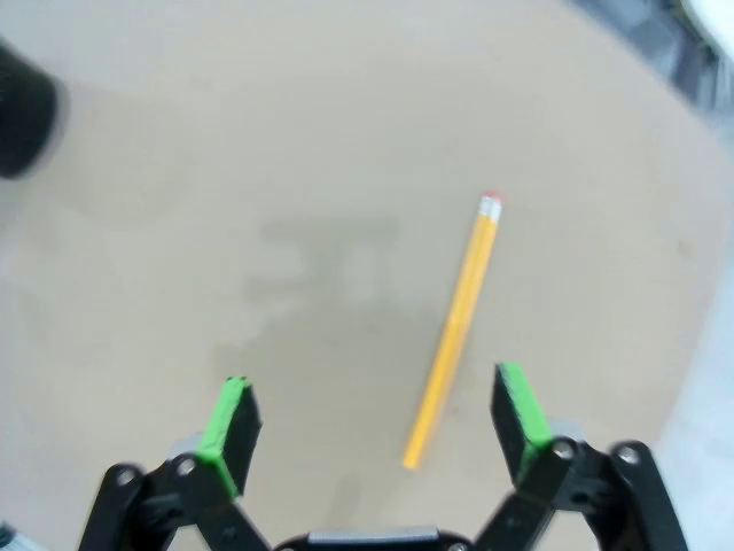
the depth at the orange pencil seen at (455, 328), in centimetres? Around 26.7 centimetres.
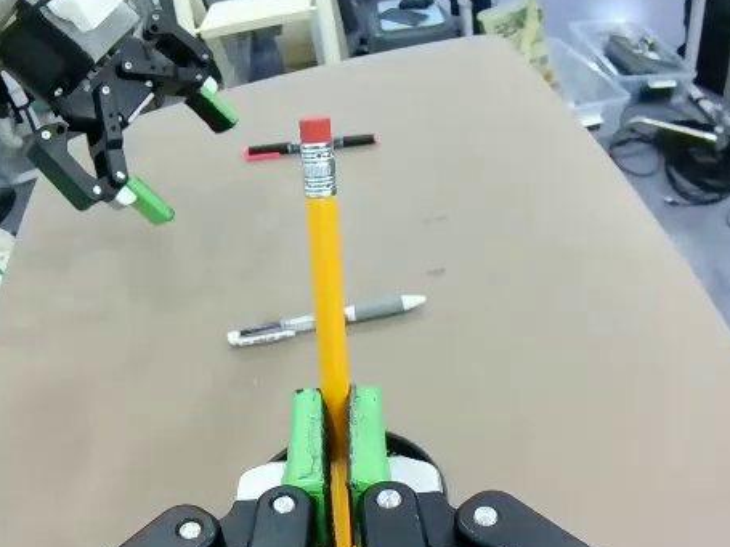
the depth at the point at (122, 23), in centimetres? Around 31.5 centimetres.
